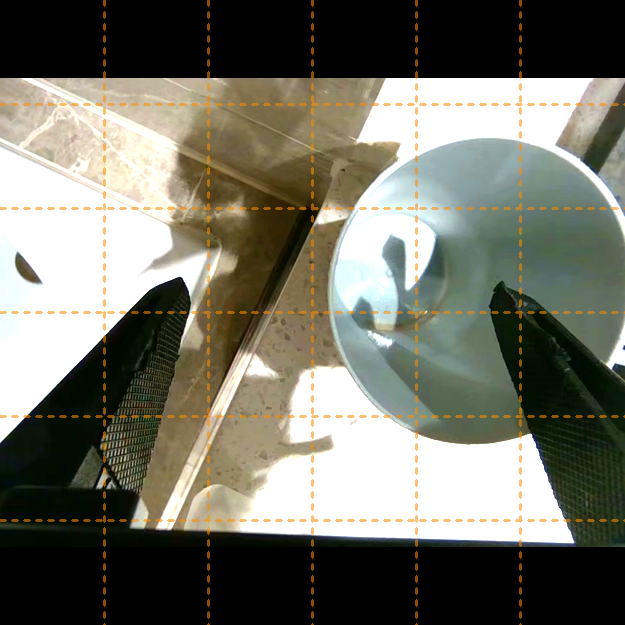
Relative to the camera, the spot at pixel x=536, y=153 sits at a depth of 10.8cm.
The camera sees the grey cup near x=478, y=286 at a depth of 18.6cm.
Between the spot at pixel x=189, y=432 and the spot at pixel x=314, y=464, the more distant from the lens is the spot at pixel x=189, y=432.
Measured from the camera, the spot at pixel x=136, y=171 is 45.8cm away.
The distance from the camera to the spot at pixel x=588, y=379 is 9.1cm.
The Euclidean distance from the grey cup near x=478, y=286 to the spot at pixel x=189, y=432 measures 40.7cm.
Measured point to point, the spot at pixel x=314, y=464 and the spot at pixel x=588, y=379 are 16.3cm apart.
